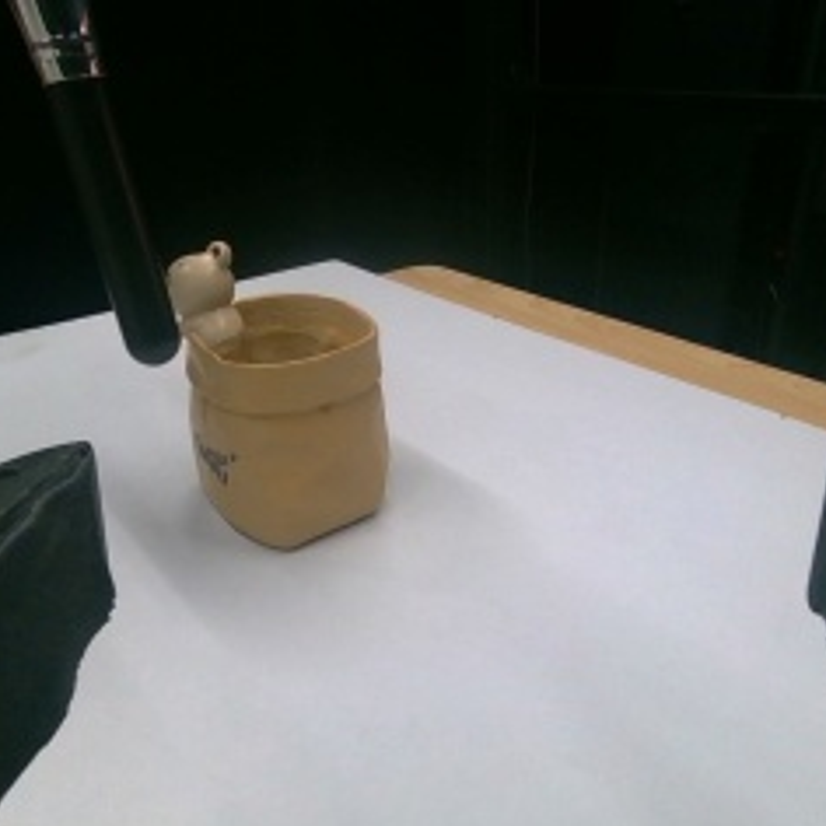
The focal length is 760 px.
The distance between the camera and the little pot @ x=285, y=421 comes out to 0.266 metres.
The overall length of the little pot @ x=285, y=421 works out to 0.105 metres.
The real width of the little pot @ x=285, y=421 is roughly 0.071 metres.
